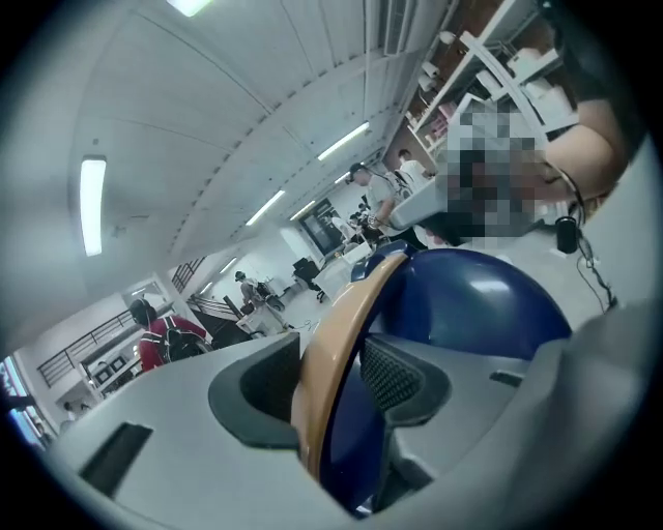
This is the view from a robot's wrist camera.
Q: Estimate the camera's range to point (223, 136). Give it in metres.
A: 1.334m
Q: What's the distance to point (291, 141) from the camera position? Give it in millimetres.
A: 2290mm
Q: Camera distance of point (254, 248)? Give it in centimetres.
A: 489.3cm
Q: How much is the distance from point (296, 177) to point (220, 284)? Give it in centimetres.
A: 450.4cm
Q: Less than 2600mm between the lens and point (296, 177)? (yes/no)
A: no
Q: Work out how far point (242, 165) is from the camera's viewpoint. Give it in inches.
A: 74.2in
